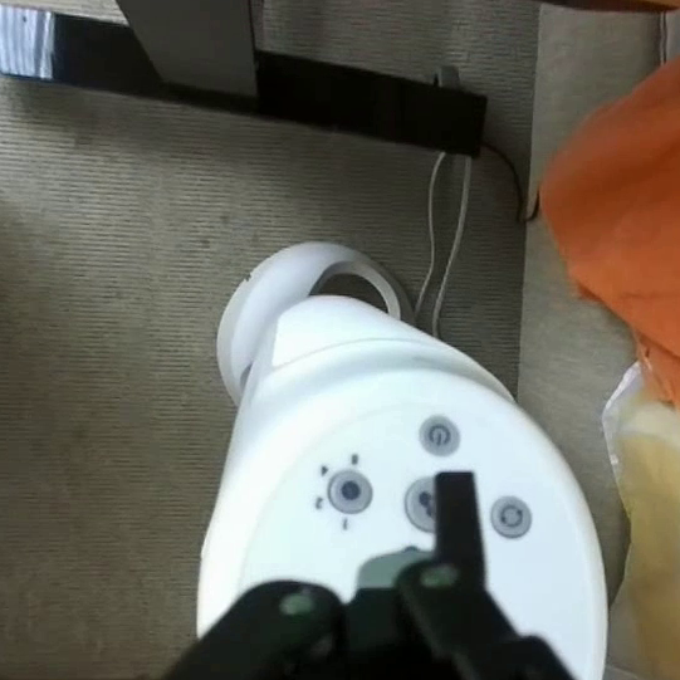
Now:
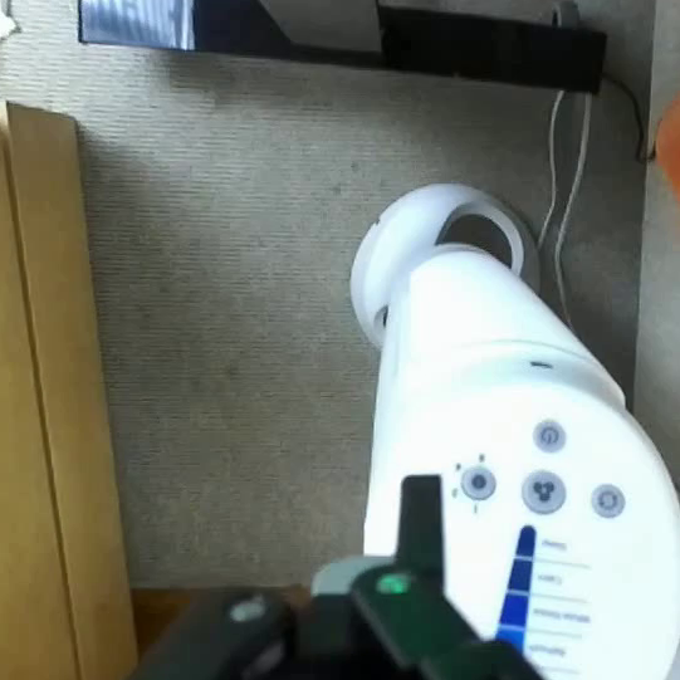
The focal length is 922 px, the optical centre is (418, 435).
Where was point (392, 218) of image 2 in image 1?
[264, 271]
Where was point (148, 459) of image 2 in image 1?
out of view
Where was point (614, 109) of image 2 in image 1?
[493, 176]
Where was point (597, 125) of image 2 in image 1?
[477, 189]
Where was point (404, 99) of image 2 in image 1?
[279, 154]
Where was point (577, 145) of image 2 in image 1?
[456, 211]
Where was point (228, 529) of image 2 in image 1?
[67, 609]
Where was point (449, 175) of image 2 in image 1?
[324, 233]
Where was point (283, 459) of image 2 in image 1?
[134, 530]
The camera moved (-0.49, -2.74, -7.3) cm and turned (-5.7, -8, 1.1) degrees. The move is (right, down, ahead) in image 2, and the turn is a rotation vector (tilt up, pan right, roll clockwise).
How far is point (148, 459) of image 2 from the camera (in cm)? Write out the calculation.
Match in image 1: out of view, so can't triangulate
Estimated depth ≈ 134.1 cm
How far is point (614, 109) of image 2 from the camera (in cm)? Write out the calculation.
Match in image 1: (493, 176)
Lens distortion: small
Corrected for the turn = (493, 176) rotated by (5.7, 8, -1.1) degrees = (624, 64)
Parallax in y = 64 - 109 = -45 px
Pixels from centre = 64 - 435 = -371 px
Depth = (focal length · move down - pixels from centre · move ahead) / parallax = (922 · (-2.74) - (-371) · (-7.3)) / (-45) = (-2526.28 - 2708.3) / (-45) = -5234.58 / (-45) = 116.3 cm
